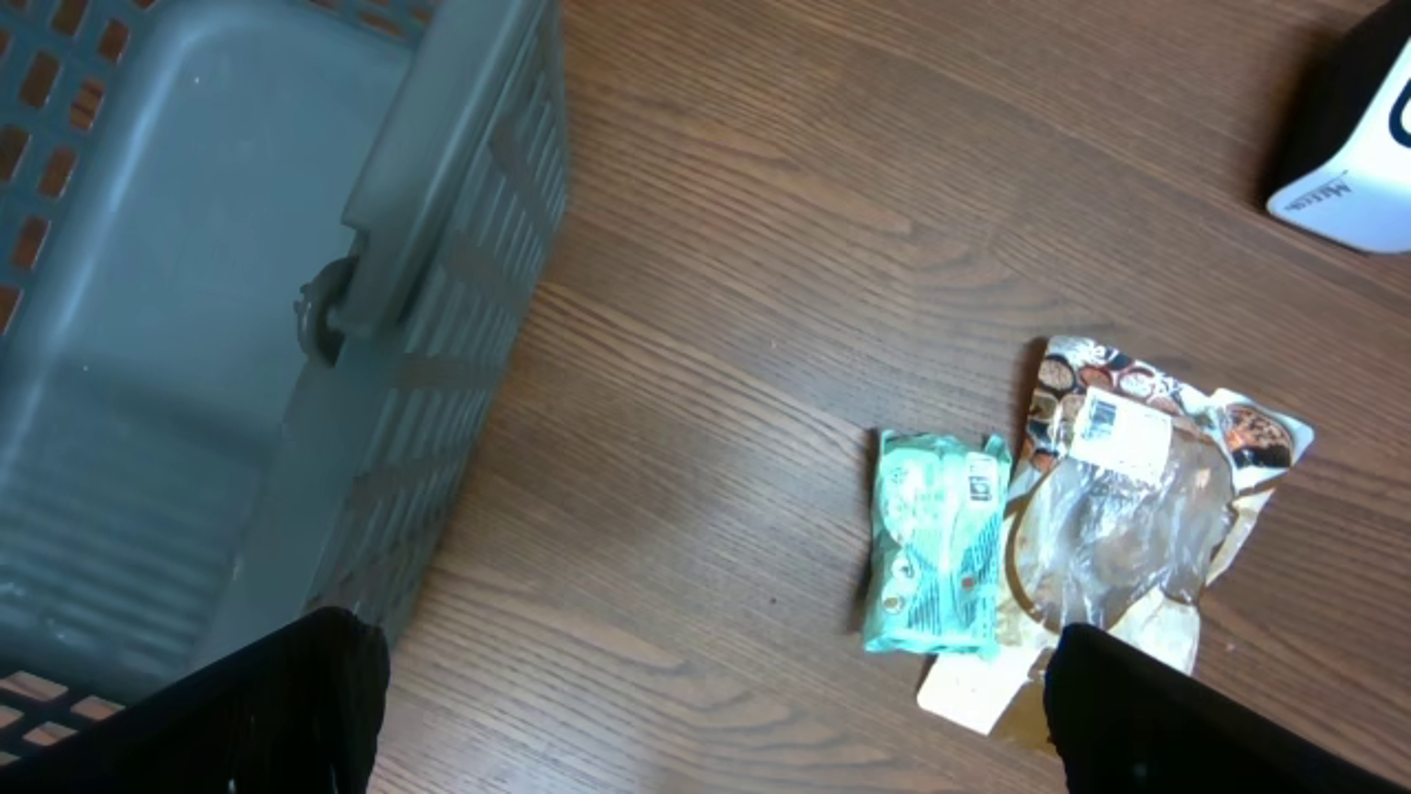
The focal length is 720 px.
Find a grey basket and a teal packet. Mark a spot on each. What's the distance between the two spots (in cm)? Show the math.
Grey basket: at (252, 140), depth ~ 38.1 cm
Teal packet: at (942, 477), depth ~ 38.9 cm
Gap across the image ~ 41.4 cm
Depth gap = 38.9 - 38.1 = 0.8 cm
Distance = sqrt(gap across the image**2 + depth gap**2) = sqrt(41.4**2 + 0.8**2) = 41.4 cm
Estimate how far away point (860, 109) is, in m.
0.415
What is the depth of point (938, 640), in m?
0.377
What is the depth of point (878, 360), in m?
0.413
